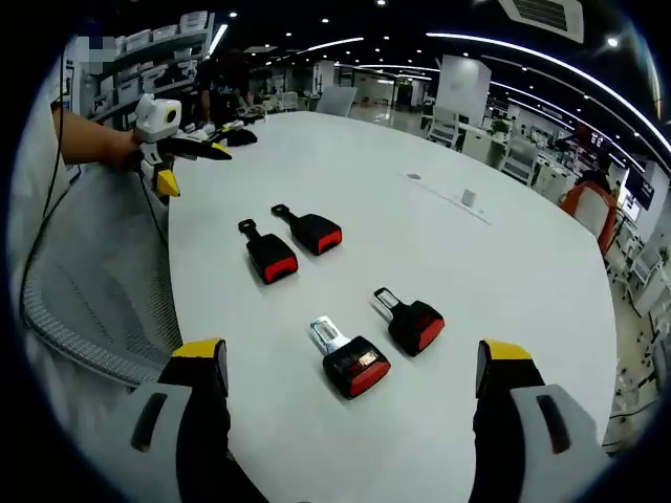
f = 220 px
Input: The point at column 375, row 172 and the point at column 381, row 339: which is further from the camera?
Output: point at column 375, row 172
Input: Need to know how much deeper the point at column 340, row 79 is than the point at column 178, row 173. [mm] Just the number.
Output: 5473
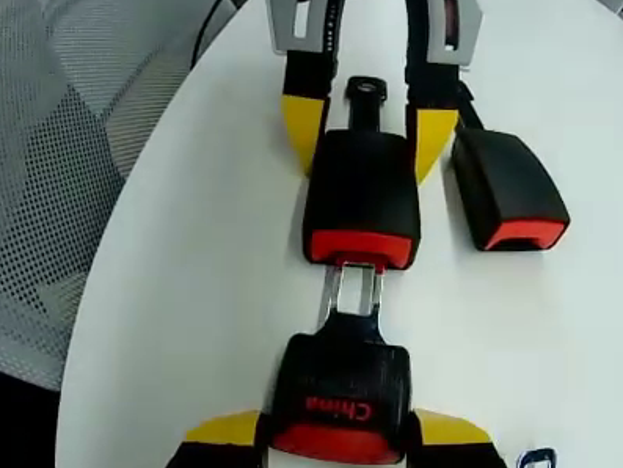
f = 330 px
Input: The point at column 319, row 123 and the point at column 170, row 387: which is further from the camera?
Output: point at column 319, row 123
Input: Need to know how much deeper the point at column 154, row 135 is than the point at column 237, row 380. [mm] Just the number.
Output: 92
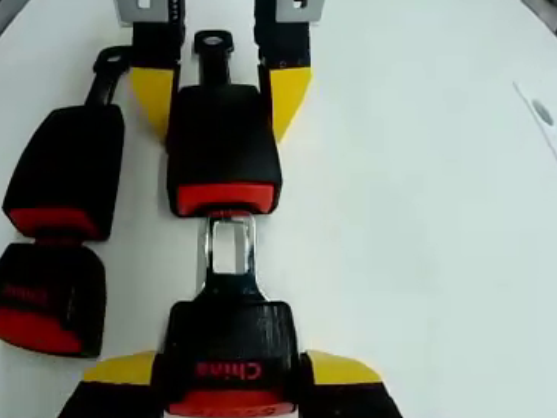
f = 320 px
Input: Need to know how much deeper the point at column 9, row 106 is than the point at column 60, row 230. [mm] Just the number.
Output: 47
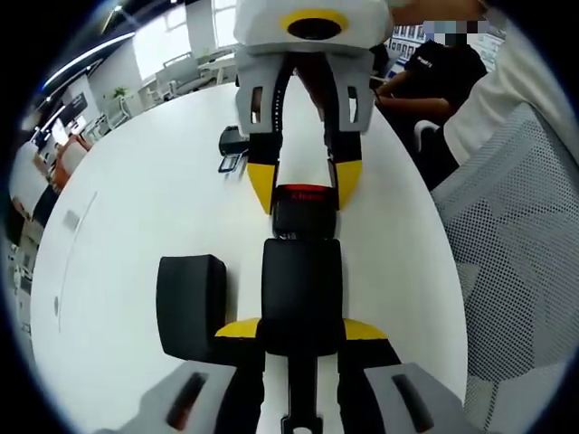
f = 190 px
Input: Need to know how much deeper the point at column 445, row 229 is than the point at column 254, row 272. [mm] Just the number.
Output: 29
